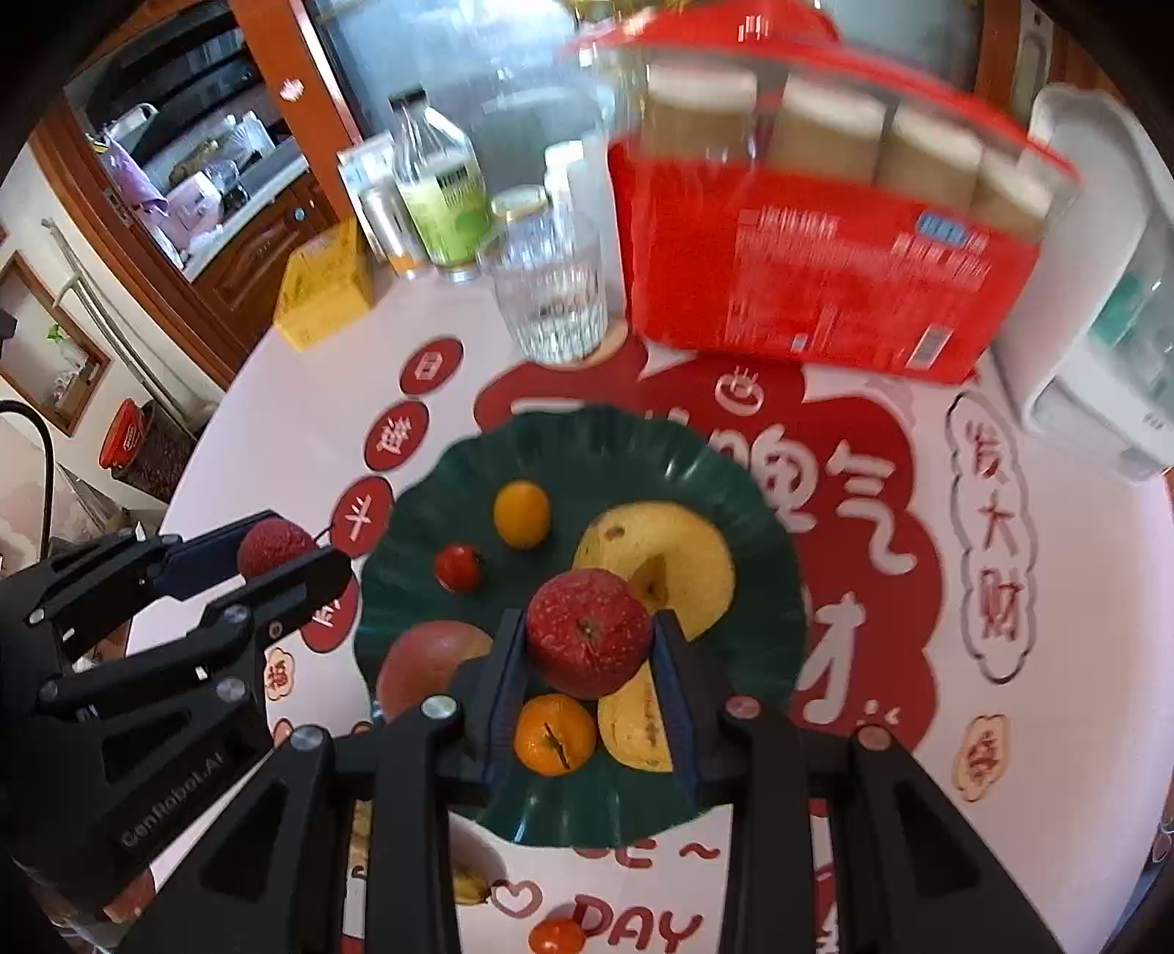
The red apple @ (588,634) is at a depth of 102 millimetres.
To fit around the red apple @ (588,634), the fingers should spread 30 millimetres.
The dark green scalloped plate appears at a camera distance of 258 millimetres.
